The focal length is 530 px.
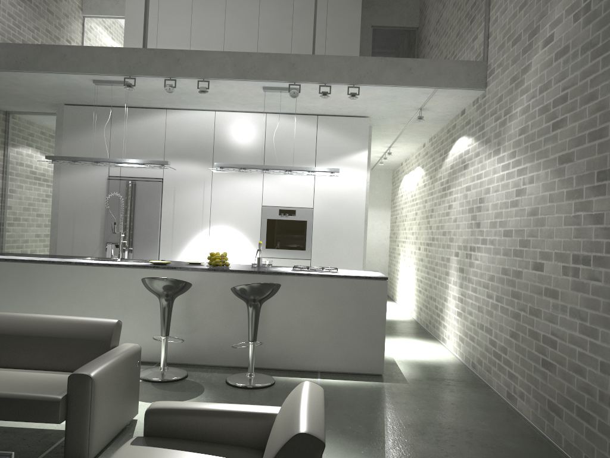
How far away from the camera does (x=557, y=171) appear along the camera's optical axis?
3.82m

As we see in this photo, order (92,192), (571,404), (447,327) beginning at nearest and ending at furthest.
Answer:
(571,404), (447,327), (92,192)

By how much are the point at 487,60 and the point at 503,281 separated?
7.91 feet

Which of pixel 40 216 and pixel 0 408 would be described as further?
pixel 40 216

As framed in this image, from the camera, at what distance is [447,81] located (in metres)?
5.64

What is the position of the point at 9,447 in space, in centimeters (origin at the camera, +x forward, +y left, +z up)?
(320, 179, -132)

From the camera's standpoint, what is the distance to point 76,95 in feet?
22.3

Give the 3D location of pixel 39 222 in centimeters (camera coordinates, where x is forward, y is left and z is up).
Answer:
(793, 399, 9)

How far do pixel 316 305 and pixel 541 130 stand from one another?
2.57 meters

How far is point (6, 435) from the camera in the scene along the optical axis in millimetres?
3369

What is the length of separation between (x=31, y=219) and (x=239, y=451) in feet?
22.5

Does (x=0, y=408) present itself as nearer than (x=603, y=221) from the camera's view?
Yes

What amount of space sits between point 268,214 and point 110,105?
2639 mm

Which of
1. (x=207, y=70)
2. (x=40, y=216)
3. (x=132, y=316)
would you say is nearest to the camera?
(x=132, y=316)

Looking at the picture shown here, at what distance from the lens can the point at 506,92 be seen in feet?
16.4

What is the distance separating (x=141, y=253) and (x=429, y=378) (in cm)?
414

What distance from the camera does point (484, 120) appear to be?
566 centimetres

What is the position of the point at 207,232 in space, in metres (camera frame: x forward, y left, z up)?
(7.20, 1.33, -0.04)

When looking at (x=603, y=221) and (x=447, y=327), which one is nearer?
(x=603, y=221)

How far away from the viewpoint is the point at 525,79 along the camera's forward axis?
454 cm

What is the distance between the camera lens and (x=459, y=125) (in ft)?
21.9

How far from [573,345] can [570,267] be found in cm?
51

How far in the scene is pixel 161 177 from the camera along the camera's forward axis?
723cm
